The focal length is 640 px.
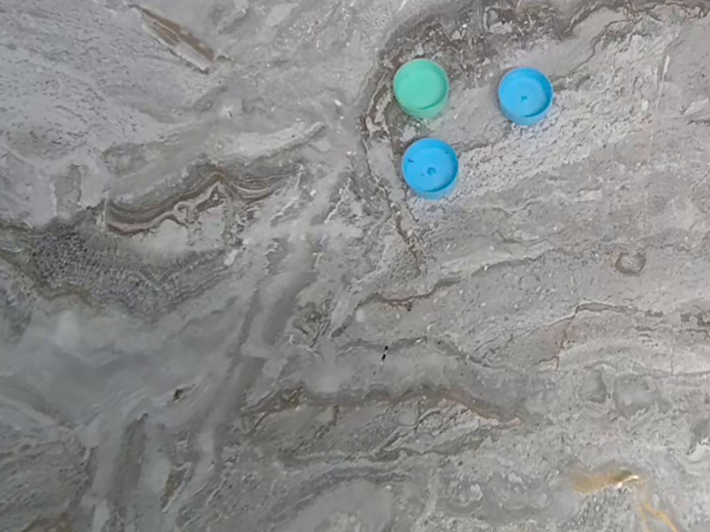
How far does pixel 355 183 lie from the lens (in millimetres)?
308

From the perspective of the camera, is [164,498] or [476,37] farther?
[476,37]

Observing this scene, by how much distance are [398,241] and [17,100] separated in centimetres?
19.1

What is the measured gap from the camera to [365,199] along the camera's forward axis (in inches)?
11.99

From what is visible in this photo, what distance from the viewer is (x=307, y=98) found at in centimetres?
32.5

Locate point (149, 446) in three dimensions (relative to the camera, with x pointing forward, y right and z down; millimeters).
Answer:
(291, -78, 69)

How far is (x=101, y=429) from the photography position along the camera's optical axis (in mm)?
296

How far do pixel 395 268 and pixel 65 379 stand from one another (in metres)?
0.142

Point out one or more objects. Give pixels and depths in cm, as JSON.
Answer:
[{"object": "green cap", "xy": [420, 87], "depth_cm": 31.0}, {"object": "table", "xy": [605, 349], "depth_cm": 26.3}]

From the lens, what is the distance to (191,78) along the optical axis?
1.113 feet

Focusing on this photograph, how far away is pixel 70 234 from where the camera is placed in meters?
0.326

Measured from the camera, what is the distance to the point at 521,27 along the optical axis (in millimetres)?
316

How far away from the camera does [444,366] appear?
10.85 inches

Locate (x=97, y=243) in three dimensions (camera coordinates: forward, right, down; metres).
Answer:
(0.322, -0.107, -0.009)

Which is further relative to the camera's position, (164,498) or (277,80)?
(277,80)

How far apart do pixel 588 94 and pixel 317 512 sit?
21.7cm

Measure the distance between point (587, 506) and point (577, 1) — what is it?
0.764 ft

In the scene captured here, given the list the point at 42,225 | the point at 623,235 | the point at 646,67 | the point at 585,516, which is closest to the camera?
the point at 585,516
